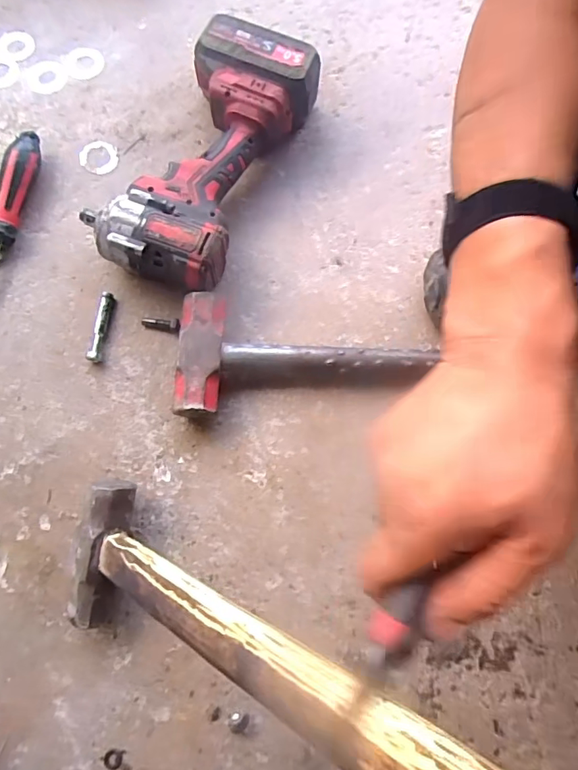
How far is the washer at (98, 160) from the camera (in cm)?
52.4
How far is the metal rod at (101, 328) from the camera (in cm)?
46.6
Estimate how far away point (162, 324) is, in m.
0.46
